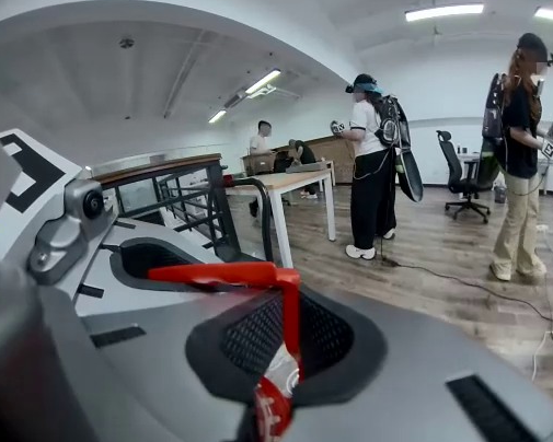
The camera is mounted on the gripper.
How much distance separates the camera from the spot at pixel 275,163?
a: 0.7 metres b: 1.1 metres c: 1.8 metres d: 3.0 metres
d
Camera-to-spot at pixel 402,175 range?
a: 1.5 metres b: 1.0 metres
b
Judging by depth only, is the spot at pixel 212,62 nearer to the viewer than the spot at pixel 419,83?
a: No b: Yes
a
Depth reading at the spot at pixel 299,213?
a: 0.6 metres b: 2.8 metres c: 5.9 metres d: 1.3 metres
b
